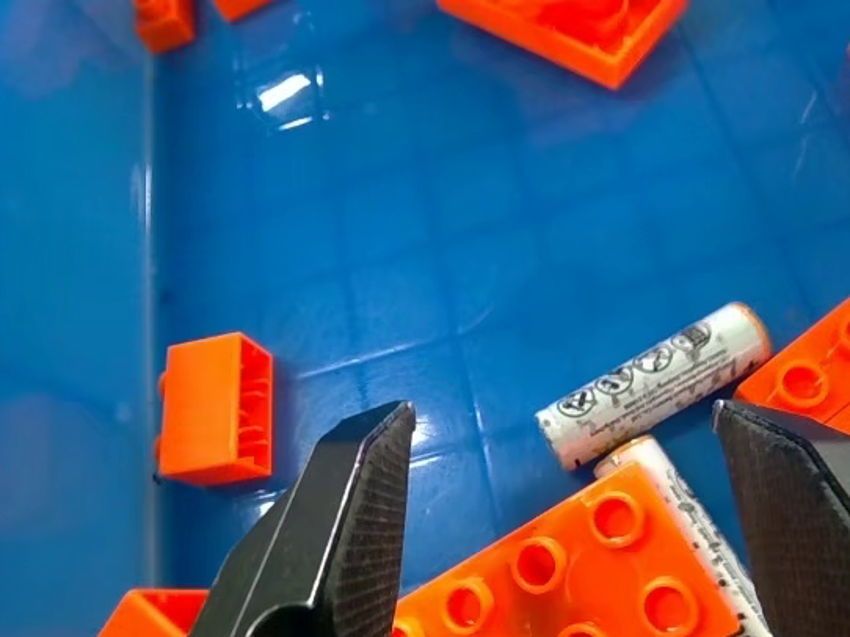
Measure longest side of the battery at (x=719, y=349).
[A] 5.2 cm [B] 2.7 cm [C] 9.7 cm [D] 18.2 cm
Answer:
A
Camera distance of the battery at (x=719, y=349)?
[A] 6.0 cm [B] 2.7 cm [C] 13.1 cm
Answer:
C
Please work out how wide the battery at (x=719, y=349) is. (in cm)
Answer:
1.4 cm
